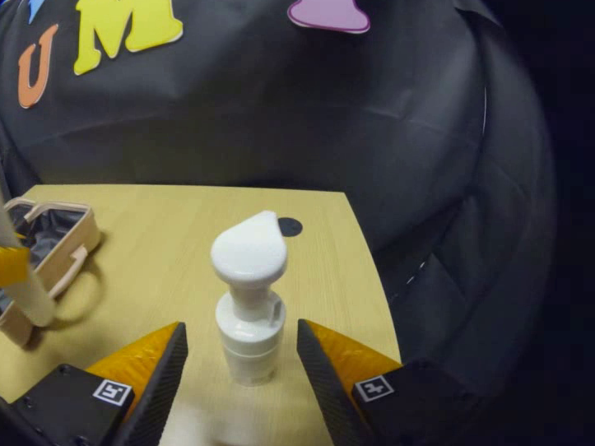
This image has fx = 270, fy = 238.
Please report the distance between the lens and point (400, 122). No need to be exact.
around 57 centimeters
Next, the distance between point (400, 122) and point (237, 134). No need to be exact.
around 38 centimeters
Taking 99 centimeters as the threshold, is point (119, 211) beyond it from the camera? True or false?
false
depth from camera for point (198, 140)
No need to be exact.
around 57 centimeters
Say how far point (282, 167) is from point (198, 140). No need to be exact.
around 21 centimeters
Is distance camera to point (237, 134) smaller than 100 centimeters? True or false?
true
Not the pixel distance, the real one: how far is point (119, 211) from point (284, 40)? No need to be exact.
around 55 centimeters
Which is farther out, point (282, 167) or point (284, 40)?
point (282, 167)
